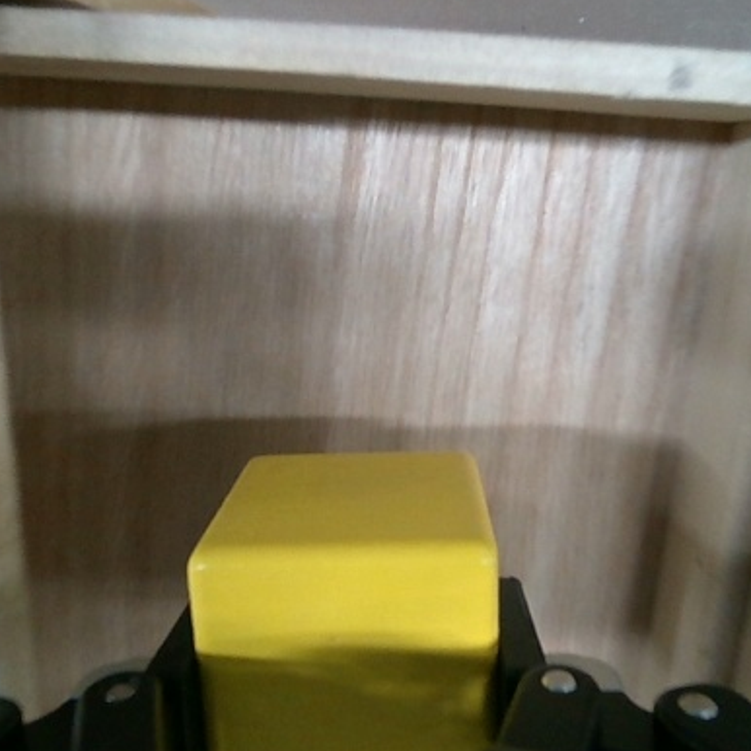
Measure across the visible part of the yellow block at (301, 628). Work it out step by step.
Real size ≈ 4.9 cm
Edges: (191, 628), (499, 628)
Size in the image = 499 - 191 = 308 px
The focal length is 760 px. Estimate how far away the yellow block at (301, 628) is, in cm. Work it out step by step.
Distance = focal length × real size / size in the image = 760 × 4.9 / 308 = 12.1 cm
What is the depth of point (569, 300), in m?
0.190
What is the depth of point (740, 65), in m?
0.123
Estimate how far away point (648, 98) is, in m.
0.126
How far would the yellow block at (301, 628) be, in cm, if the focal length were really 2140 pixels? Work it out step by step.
Distance = focal length × real size / size in the image = 2140 × 4.9 / 308 = 34.0 cm
